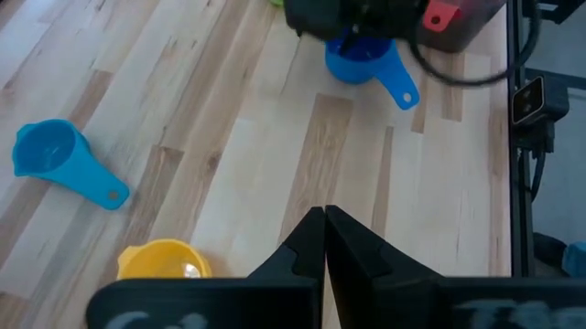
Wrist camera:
To bring the light blue cup at column 53, row 158 into the middle of the view after focusing on the yellow cup at column 166, row 259, should I tell the operator to pan left or right? left
Is the statement 'the yellow cup at column 166, row 259 is to the left of the gripper, as the camera sees it' true or false? true
As a diptych made by cutting this image in two, which panel omits the light blue cup at column 53, row 158, left or right? right
